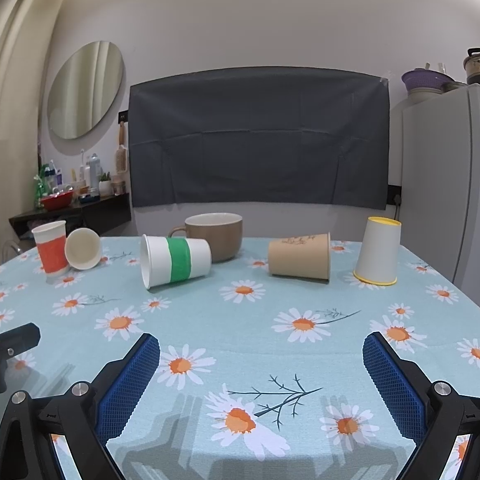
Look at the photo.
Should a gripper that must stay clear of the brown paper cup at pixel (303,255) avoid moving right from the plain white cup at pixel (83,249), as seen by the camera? Yes.
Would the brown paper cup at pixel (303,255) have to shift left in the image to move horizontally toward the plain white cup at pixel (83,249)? Yes.
